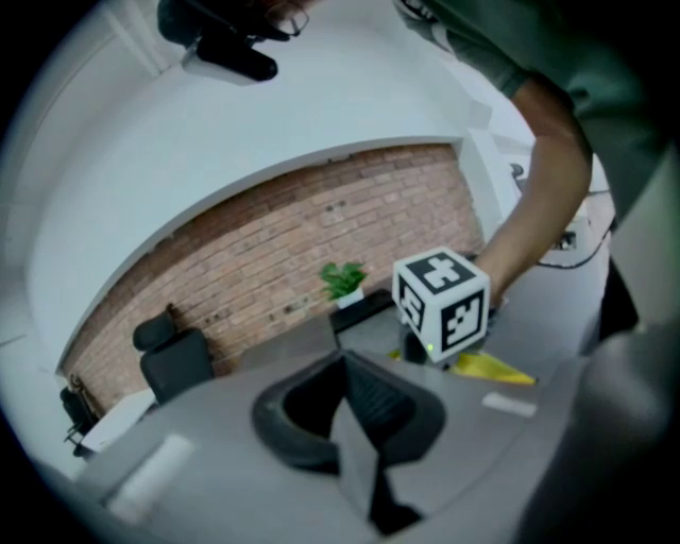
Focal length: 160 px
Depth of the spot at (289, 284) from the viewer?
709 millimetres

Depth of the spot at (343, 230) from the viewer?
749 millimetres

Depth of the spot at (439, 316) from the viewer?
108 millimetres

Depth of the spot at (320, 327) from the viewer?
604 millimetres

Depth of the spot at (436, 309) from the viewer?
107 millimetres

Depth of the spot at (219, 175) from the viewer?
473 millimetres

